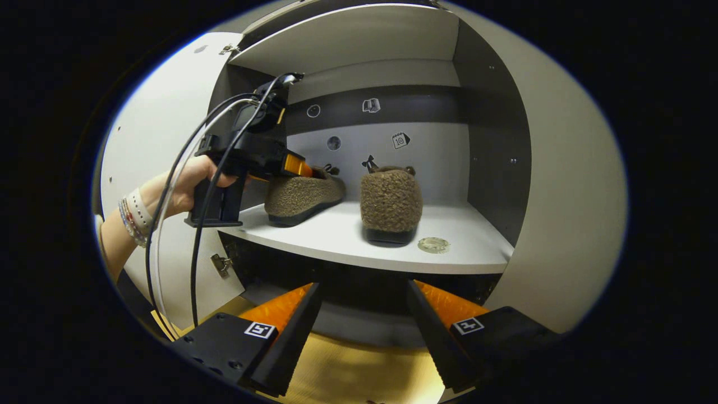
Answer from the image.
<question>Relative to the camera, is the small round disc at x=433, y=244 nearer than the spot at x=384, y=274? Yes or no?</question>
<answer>yes</answer>
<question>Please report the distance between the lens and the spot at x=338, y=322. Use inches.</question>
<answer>10.3 in</answer>
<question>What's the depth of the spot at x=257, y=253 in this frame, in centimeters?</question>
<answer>37.8 cm</answer>
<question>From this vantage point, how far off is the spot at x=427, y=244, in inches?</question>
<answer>7.3 in</answer>
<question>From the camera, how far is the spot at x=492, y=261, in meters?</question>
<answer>0.134 m</answer>
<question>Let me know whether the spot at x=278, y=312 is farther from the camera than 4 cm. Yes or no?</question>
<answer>yes</answer>
